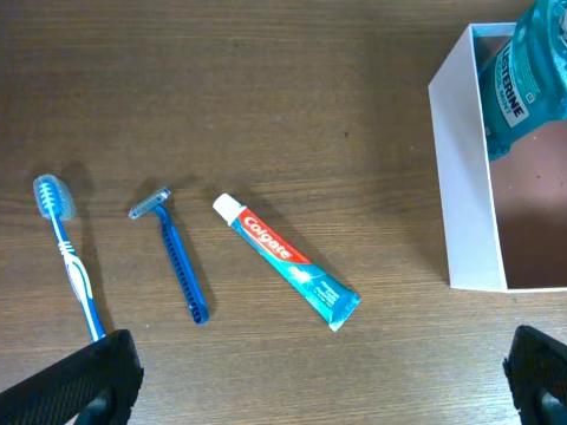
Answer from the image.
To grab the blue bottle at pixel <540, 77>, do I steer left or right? Right.
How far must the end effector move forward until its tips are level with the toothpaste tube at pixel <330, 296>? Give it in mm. Approx. 182mm.
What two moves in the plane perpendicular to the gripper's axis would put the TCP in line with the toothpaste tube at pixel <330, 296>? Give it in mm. Right: 3mm / down: 128mm.
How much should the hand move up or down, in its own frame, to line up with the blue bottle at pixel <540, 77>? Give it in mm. Up: 44mm.
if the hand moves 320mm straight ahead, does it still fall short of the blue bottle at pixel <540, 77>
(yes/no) No.
